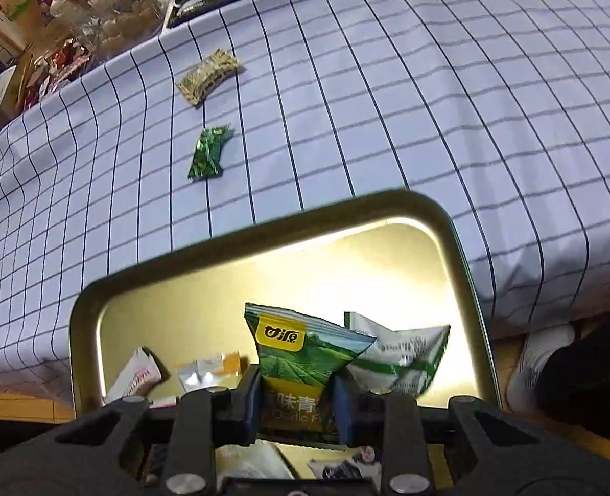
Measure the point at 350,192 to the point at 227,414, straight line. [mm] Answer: About 225mm, straight-line.
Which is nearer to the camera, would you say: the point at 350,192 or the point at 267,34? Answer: The point at 350,192 is closest.
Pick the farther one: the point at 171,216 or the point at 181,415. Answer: The farther one is the point at 171,216.
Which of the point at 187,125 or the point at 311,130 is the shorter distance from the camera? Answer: the point at 311,130
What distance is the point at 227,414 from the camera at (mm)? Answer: Around 88mm.
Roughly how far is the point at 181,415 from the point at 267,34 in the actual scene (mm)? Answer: 430mm or so.
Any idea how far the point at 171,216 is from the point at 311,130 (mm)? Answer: Somewhere around 148mm.
